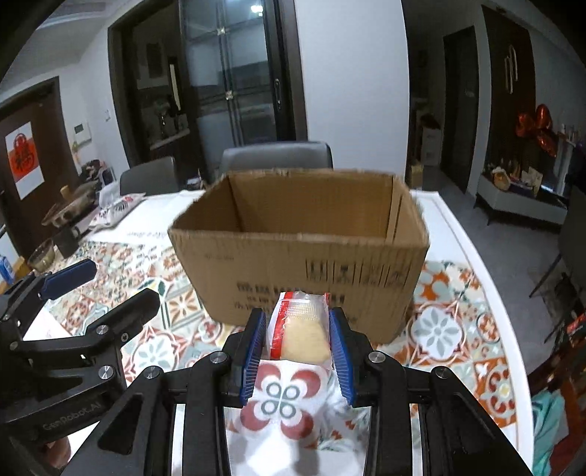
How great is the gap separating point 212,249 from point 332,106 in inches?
48.34

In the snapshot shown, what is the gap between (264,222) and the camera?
0.342m

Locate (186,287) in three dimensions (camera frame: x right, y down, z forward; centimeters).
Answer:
(-17.8, 8.0, 34.6)

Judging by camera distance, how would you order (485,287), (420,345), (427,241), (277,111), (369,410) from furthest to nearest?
(277,111) → (485,287) → (420,345) → (369,410) → (427,241)

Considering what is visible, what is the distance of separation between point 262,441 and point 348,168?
1.371 metres

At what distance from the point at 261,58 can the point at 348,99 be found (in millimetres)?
606

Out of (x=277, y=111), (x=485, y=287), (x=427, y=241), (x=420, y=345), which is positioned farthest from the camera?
(x=277, y=111)

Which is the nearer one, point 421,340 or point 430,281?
point 421,340

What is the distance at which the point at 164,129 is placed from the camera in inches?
97.93

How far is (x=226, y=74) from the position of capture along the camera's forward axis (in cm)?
118.2

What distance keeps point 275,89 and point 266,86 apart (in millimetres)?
69

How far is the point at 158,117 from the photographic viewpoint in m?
2.317

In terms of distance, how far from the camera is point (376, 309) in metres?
0.192

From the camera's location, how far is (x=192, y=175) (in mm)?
2506

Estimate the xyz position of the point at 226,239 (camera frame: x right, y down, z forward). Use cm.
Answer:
(-5.4, 0.1, 18.0)

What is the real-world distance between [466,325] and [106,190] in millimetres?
1020

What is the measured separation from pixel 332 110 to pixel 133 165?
1.677 meters

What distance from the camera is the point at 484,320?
0.223m

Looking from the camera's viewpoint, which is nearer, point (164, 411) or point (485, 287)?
point (164, 411)

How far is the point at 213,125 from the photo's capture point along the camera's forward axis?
141.6cm

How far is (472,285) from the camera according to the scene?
0.276 m

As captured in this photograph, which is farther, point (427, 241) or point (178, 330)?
point (178, 330)

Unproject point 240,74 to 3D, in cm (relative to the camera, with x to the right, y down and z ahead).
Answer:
(-33.5, -105.4, 117.4)
